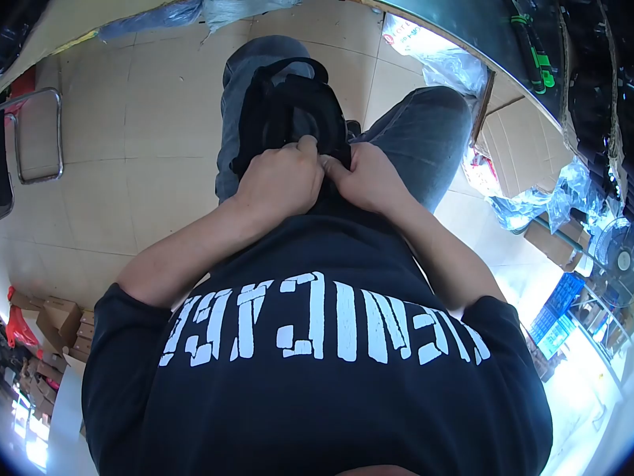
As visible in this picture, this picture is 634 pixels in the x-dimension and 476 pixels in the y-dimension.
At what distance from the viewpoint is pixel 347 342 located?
0.160 metres

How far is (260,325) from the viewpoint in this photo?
0.523 ft

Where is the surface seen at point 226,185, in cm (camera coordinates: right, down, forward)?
(-13.7, -8.0, 34.7)

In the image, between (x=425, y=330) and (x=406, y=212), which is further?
(x=406, y=212)

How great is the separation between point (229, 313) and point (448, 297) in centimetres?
27.5

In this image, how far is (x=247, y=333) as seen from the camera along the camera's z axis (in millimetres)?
154

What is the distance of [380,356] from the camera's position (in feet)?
0.509

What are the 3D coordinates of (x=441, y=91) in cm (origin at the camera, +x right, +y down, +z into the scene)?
(24.4, -28.6, 36.8)

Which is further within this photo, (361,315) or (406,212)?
(406,212)

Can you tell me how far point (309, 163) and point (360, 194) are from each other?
6.7cm

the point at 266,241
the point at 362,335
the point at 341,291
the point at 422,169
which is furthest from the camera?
the point at 422,169

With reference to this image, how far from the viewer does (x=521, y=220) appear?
3.437ft

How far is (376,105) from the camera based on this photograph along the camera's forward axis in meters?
1.154

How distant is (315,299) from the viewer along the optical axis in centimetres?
18.1

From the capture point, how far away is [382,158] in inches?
10.72

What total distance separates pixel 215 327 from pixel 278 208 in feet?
0.453

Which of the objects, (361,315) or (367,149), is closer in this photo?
(361,315)

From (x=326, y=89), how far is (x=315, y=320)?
221 millimetres

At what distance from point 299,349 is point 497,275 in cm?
216.9

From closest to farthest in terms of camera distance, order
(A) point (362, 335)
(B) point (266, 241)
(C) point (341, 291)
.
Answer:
(A) point (362, 335)
(C) point (341, 291)
(B) point (266, 241)

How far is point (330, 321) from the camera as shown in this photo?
17.0cm

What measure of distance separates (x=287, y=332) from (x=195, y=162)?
38.25 inches

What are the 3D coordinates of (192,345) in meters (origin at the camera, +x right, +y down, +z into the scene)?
(-0.093, 0.081, 0.152)
